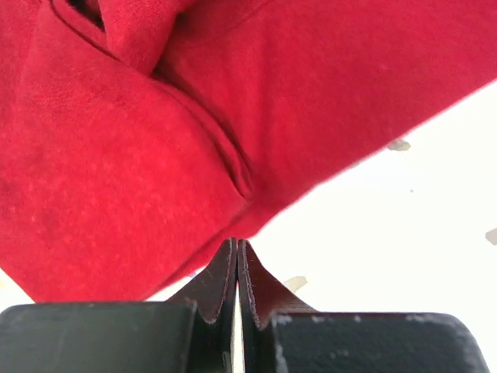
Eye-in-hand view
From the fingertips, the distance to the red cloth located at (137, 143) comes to 89 millimeters.
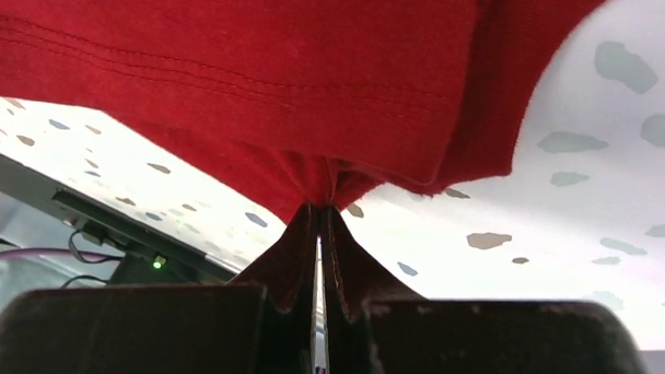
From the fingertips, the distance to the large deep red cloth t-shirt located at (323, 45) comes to 70 millimeters.
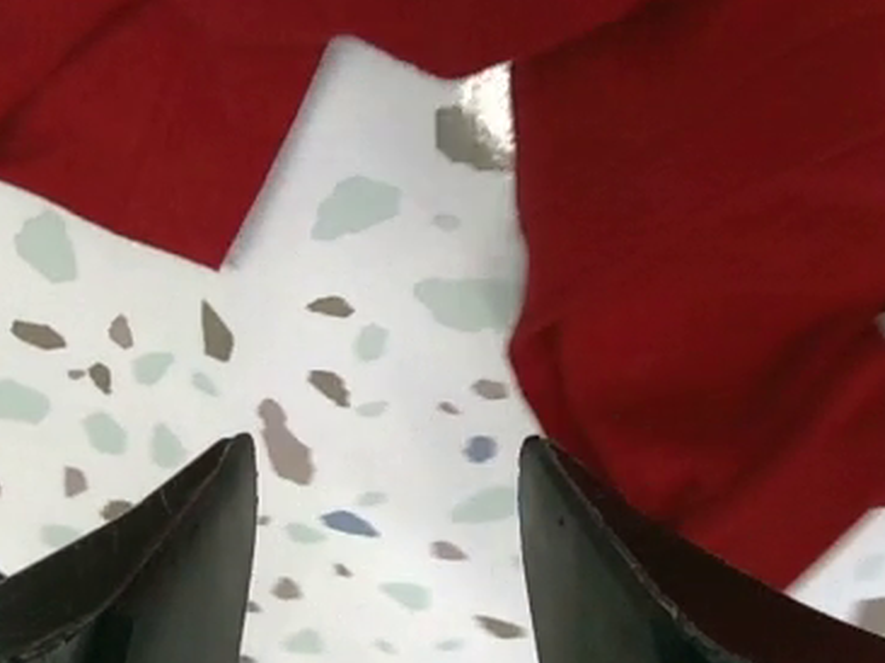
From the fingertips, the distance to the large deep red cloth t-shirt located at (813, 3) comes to 103 millimeters.
